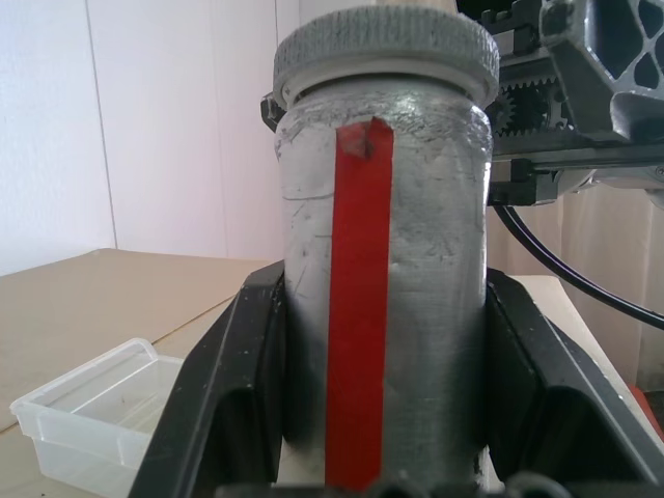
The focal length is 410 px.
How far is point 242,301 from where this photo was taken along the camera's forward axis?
0.237 feet

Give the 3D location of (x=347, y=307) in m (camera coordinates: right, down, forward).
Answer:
(0.003, 0.009, 0.065)

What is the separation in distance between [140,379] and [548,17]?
294 millimetres

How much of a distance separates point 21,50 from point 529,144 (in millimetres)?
799

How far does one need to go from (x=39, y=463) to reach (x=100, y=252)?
2.128 feet

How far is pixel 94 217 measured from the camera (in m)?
0.77

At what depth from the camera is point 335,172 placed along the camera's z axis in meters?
0.07

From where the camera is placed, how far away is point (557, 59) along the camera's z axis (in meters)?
0.07

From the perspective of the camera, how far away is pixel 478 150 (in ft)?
0.23

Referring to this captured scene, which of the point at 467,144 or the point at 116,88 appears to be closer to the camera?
the point at 467,144

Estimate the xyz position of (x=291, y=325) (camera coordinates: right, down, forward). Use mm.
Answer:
(-7, 13, 74)

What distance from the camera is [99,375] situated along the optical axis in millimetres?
253

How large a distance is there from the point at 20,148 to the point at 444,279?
0.78 metres

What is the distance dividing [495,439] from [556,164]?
0.245 ft

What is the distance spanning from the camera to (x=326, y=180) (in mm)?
68

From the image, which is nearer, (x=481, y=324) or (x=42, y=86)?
(x=481, y=324)

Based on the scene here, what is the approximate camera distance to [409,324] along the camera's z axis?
6.5 centimetres

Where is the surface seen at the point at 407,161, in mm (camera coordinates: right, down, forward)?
(12, -14, 65)

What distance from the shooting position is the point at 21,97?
0.63m

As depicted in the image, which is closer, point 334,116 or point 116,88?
point 334,116

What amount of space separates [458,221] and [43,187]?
79.4cm
